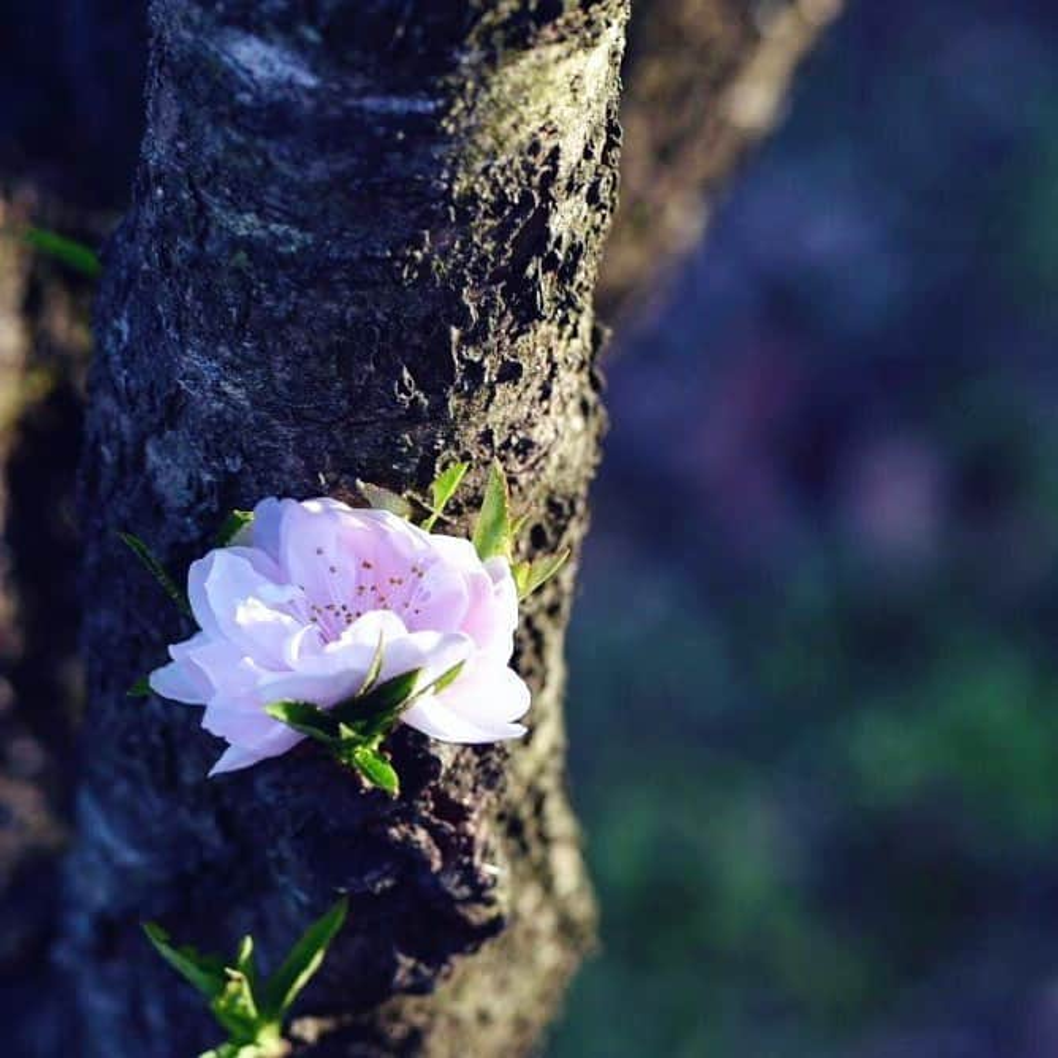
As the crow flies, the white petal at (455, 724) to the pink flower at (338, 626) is 2.0 cm.
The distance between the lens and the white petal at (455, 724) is 22.5 cm.
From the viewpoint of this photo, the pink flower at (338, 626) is 23.5 cm away.
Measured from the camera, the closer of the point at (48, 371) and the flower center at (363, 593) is the flower center at (363, 593).
